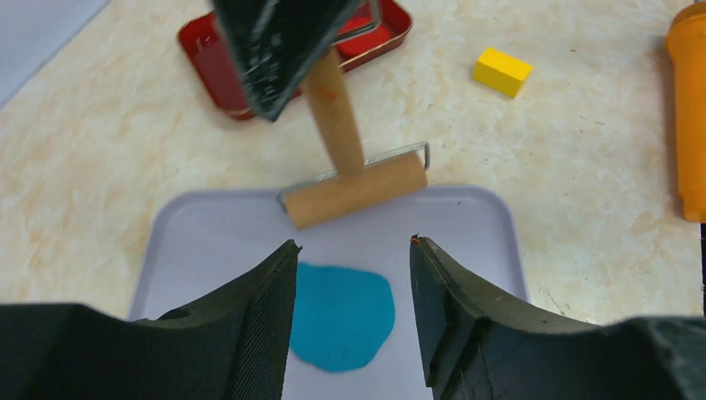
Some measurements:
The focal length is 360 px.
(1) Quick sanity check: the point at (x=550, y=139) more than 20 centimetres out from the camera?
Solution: yes
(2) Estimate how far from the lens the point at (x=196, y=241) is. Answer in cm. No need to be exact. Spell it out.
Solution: thirty-one centimetres
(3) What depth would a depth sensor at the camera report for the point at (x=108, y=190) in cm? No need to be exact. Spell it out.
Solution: thirty-five centimetres
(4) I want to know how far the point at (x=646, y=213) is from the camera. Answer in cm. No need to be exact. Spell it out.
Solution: thirty-one centimetres
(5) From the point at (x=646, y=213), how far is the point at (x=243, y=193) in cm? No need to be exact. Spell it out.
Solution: thirty-six centimetres
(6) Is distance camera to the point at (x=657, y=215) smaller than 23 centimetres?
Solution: no
